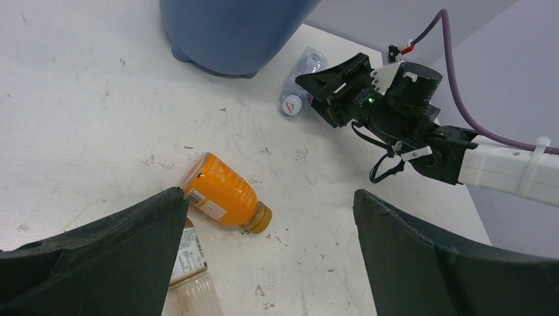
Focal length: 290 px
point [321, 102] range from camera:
0.467m.
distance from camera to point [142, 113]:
0.385m.
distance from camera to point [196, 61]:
0.437m.
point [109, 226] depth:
0.091m.
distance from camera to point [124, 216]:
0.099m.
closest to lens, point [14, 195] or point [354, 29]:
Point [14, 195].
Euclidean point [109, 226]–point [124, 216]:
0.009m.
